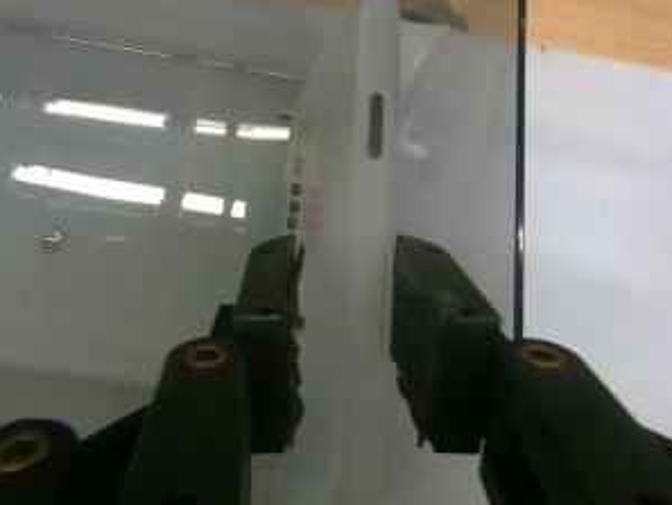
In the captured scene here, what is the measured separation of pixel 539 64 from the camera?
0.719 ft

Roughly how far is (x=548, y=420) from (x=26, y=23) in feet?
0.703

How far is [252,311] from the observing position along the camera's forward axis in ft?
0.257

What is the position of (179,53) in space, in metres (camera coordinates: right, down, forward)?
(-0.061, -0.078, 0.187)

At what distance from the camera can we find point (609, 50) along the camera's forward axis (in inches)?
9.95

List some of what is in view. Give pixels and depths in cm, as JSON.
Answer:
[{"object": "white case", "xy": [372, 118], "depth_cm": 9.3}]

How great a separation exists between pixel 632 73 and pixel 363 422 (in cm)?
21.8

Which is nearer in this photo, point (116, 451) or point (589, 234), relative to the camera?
point (116, 451)

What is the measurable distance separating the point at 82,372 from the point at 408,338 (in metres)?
0.121

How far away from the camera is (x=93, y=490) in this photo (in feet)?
0.191

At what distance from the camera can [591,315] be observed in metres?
0.196

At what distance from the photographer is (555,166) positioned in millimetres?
209

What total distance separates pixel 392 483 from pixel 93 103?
0.173 meters

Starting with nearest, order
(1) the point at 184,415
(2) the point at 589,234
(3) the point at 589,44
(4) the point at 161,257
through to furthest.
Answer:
(1) the point at 184,415 → (4) the point at 161,257 → (2) the point at 589,234 → (3) the point at 589,44

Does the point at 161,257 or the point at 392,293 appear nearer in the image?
the point at 392,293

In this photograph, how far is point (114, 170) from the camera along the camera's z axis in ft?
0.565

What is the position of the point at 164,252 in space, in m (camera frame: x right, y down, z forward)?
(-0.061, 0.000, 0.169)

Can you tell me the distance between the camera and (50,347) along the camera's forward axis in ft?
0.507
